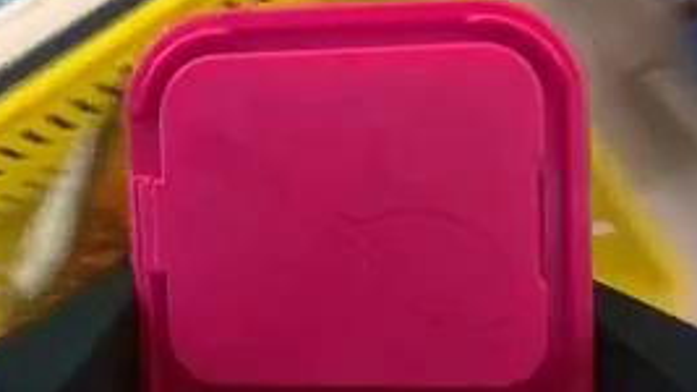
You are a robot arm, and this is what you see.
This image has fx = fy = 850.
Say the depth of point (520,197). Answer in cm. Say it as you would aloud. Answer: Eight centimetres
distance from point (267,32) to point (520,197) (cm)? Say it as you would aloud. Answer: Three centimetres
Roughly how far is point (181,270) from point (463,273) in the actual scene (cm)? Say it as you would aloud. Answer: Three centimetres
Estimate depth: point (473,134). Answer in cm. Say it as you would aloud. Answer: Eight centimetres
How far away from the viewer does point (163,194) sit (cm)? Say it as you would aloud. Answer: Nine centimetres
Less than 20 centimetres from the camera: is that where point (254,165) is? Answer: Yes
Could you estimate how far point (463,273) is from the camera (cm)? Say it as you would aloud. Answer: Nine centimetres
